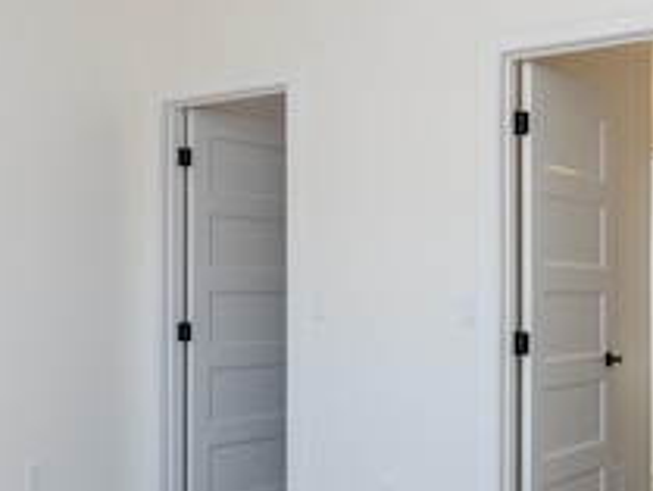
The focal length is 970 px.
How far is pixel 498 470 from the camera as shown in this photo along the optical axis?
3521 millimetres

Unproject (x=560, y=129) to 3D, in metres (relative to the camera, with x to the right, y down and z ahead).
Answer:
(0.95, -0.46, 3.84)

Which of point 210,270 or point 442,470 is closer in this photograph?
point 442,470

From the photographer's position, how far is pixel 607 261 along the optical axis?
4.21 metres

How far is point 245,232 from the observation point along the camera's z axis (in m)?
5.19

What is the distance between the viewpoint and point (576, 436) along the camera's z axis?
391 cm

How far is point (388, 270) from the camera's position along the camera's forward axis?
3.90 metres

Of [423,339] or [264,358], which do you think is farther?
[264,358]

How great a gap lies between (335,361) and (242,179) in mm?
1453

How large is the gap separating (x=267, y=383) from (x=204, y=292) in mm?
671

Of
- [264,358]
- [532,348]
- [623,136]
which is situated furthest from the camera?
[264,358]

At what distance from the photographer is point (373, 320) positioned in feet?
12.9

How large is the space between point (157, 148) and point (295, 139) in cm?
93

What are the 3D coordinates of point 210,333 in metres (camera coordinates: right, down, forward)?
(-0.55, 0.45, 4.97)

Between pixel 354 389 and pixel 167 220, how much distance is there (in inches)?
55.4

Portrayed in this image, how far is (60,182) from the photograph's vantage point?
15.1 feet

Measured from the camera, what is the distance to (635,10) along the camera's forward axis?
10.7ft

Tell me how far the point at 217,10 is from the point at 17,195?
3.96 ft

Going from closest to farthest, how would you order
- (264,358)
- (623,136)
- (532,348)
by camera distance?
(532,348), (623,136), (264,358)

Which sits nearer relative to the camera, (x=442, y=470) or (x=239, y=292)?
(x=442, y=470)

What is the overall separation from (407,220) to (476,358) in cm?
63

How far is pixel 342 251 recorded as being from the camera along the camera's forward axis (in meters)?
4.05

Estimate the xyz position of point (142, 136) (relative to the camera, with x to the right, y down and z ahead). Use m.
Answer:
(-0.86, -0.51, 4.93)
